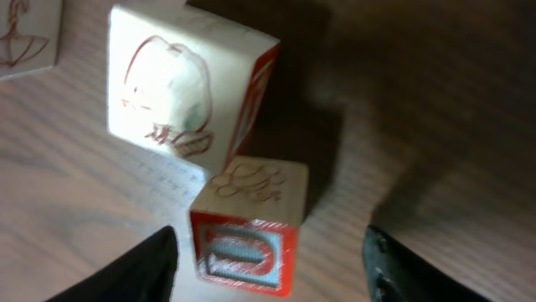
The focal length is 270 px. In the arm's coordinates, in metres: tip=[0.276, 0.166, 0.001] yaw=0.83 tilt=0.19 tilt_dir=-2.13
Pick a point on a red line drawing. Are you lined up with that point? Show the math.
Red line drawing: pixel (254, 180)
Spot straight below the gripper: (264, 249)
Gap right in the image ≈ -0.004 m
Gap up in the image ≈ 0.029 m
Image right, in the arm's axes = (cos(yaw), sin(yaw)) = (cos(0.83), sin(0.83)) = (0.675, 0.738)
Image up, in the arm's axes = (-sin(yaw), cos(yaw)) = (-0.738, 0.675)
Move = gap right × image right + gap up × image up = -0.004 × (0.675, 0.738) + 0.029 × (-0.738, 0.675) = (-0.024, 0.017) m
Target = tip + move = (0.276, 0.166) + (-0.024, 0.017) = (0.252, 0.183) m
Length of the move = √((-0.024)² + 0.017²) = 0.029 m
Lined up (within 0.02 m)? 0.029 ≥ 0.02, so no
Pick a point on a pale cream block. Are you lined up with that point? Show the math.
Pale cream block: pixel (30, 17)
Spot straight below the gripper: (264, 249)
Gap right in the image ≈ -0.069 m
Gap up in the image ≈ 0.072 m
Image right, in the arm's axes = (cos(yaw), sin(yaw)) = (cos(0.83), sin(0.83)) = (0.675, 0.738)
Image up, in the arm's axes = (-sin(yaw), cos(yaw)) = (-0.738, 0.675)
Move = gap right × image right + gap up × image up = -0.069 × (0.675, 0.738) + 0.072 × (-0.738, 0.675) = (-0.100, -0.002) m
Target = tip + move = (0.276, 0.166) + (-0.100, -0.002) = (0.176, 0.164) m
Length of the move = √((-0.100)² + (-0.002)²) = 0.100 m
Lined up (within 0.02 m)? 0.100 ≥ 0.02, so no
